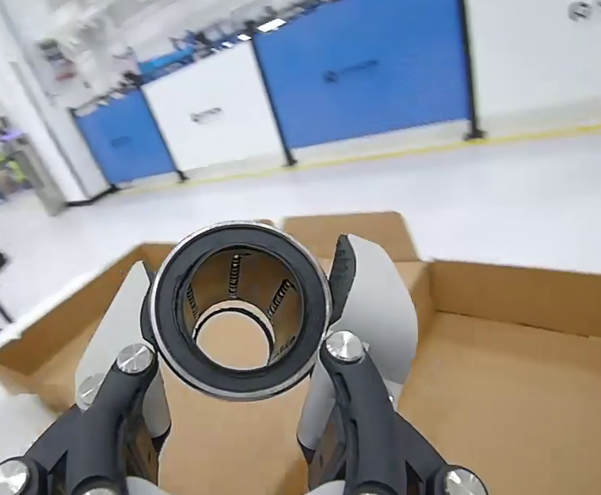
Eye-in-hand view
<question>Does the surface at <19, 178> appear closer to the camera than the metal bearing sleeve at <241, 328> in this picture?
(1) No
(2) Yes</question>
<answer>1</answer>
<question>Between the surface at <287, 186> and the surface at <17, 2>, which is further from where the shot was taken?
(1) the surface at <287, 186>
(2) the surface at <17, 2></question>
<answer>2</answer>
<question>Compare the depth of the surface at <573, 116> and the surface at <178, 29>; which is closer to the camera?
(1) the surface at <573, 116>
(2) the surface at <178, 29></question>
<answer>1</answer>
<question>So how far away from us is the surface at <477, 28> in this picture?
(1) 4.17 m
(2) 1.93 m</question>
<answer>2</answer>
<question>What depth does the camera see the surface at <500, 20> at?
(1) 2.87 m
(2) 1.21 m
(3) 1.87 m</question>
<answer>3</answer>
<question>How far do you reckon the metal bearing sleeve at <241, 328> is from the surface at <17, 2>?
(1) 2.55 m
(2) 5.01 m</question>
<answer>2</answer>
